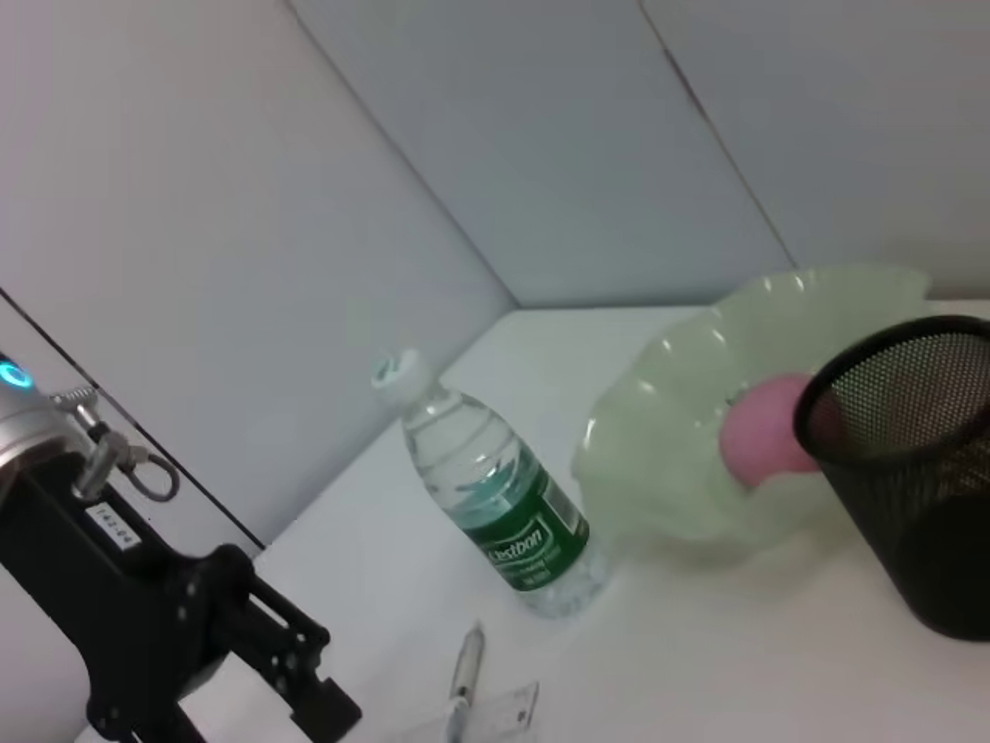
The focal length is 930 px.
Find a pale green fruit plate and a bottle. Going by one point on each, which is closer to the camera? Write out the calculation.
Pale green fruit plate: at (652, 472), depth ~ 56.8 cm
Bottle: at (483, 475), depth ~ 50.5 cm
Depths: 50.5 < 56.8
Answer: bottle
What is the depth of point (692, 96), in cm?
60.6
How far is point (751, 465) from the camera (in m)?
0.484
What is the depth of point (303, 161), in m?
0.915
